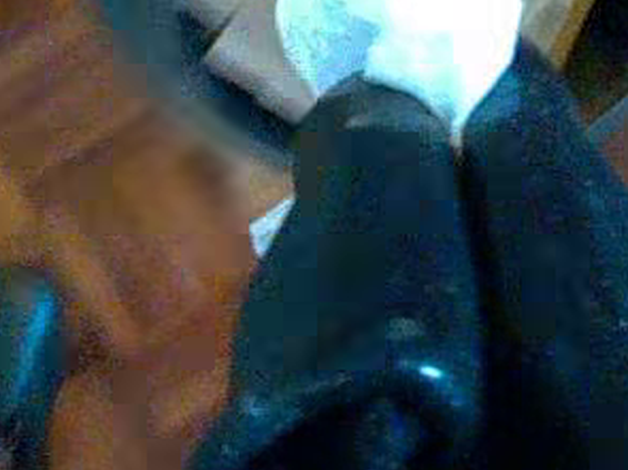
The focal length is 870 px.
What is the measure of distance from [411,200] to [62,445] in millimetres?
680

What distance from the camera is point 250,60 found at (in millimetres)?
408

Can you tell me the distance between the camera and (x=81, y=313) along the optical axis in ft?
2.228

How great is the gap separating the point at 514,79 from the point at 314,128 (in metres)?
0.020

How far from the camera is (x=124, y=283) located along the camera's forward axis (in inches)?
26.56

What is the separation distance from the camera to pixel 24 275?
66.3cm

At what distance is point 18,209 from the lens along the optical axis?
0.677 metres

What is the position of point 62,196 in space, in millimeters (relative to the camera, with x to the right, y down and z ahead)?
(-192, -30, 674)

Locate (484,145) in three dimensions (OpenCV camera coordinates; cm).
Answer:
(1.4, -0.7, 6.8)

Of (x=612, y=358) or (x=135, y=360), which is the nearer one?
(x=612, y=358)

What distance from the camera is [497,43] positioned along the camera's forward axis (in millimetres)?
77

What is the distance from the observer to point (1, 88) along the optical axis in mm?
664

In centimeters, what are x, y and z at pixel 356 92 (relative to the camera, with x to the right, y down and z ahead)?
(0.4, -1.2, 7.2)

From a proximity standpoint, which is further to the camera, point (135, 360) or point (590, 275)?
point (135, 360)

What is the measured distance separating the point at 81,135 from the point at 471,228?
0.635 meters

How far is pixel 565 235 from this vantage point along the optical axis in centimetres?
6.0

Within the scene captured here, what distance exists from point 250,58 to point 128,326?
329 mm

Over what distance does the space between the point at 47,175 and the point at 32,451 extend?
20.5cm

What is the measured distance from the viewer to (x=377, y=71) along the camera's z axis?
74 mm

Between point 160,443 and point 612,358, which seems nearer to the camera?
point 612,358
